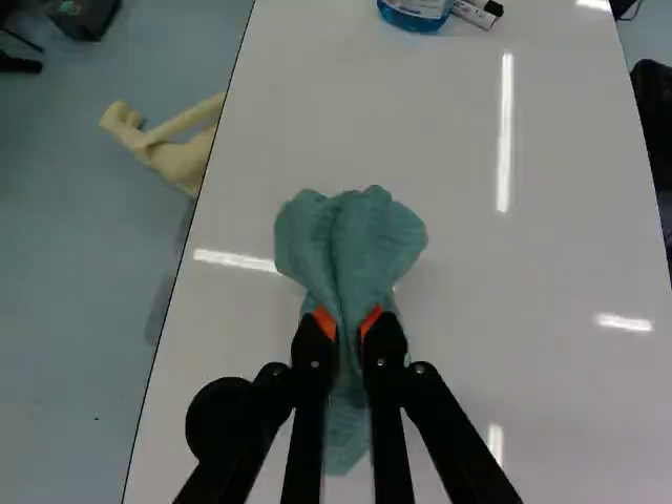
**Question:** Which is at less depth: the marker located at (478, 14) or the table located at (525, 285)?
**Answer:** the table

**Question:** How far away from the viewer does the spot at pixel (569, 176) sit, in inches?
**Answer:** 12.9 in

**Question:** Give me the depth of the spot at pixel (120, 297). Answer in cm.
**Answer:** 105.4 cm

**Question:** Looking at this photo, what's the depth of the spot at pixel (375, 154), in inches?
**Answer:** 13.3 in

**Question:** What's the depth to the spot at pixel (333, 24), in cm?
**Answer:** 39.0 cm

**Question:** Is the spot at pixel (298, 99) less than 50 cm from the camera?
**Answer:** yes

